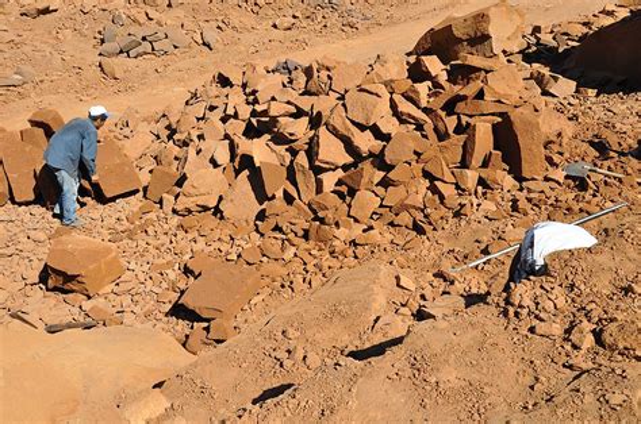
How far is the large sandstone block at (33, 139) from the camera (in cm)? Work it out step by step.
Edges: (21, 139), (47, 139)
Physical size ≈ 30.5 cm
Apparent size = 47 − 21 = 26 px
Focal length ≈ 650 px
Distance = focal length × physical size / apparent size = 650 × 30.5 / 26 = 762.5 cm
